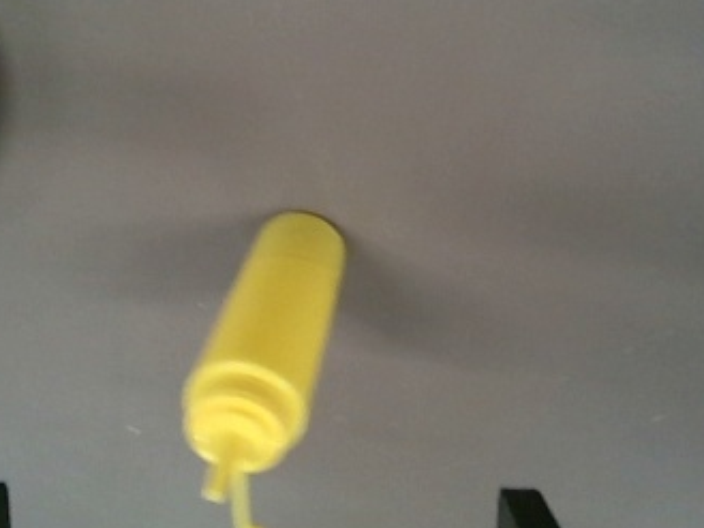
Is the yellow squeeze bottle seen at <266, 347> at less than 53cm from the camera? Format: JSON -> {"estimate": true}
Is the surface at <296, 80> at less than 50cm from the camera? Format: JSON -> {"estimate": true}
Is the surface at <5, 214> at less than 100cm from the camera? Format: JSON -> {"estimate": true}
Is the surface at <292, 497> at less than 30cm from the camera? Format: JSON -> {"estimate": false}
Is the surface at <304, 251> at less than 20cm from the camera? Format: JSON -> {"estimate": false}
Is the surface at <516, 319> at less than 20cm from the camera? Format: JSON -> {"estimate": false}
